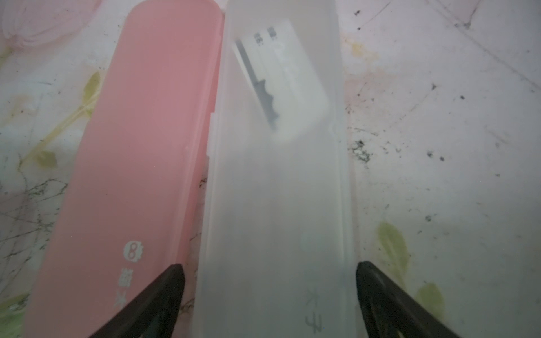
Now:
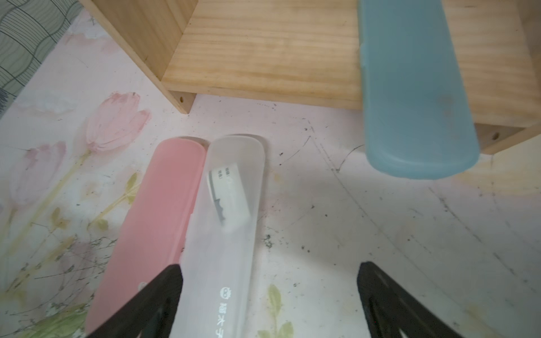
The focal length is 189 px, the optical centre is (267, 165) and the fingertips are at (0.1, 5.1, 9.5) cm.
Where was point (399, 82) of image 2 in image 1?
out of view
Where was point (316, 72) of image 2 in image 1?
out of view
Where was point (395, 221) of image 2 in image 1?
out of view
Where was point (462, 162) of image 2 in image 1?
out of view
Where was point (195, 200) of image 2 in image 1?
[217, 89]
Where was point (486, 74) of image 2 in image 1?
out of view
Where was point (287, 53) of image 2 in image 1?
out of view
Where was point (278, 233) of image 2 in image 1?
[378, 136]
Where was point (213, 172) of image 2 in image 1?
[244, 40]
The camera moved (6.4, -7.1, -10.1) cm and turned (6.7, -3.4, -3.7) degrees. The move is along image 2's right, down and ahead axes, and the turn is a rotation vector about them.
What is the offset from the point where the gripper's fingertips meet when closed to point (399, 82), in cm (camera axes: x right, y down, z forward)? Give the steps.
Match in image 1: out of view, so can't triangulate
Depth: about 16.4 cm
Right of the camera: about 11.5 cm
Down from the camera: about -6.7 cm
From the fingertips = (right, down, depth) - fingertips = (11.5, -6.7, 16.4) - (0.1, 5.1, 9.5) = (11.4, -11.8, 6.9) cm
Would the fingertips close on that exact spot? no
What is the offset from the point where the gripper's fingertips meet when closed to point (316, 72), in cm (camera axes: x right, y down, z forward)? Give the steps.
Match in image 1: out of view, so can't triangulate
Depth: about 20.2 cm
Right of the camera: about 5.3 cm
Down from the camera: about -9.2 cm
From the fingertips = (right, down, depth) - fingertips = (5.3, -9.2, 20.2) - (0.1, 5.1, 9.5) = (5.2, -14.3, 10.7) cm
Would the fingertips close on that exact spot? no
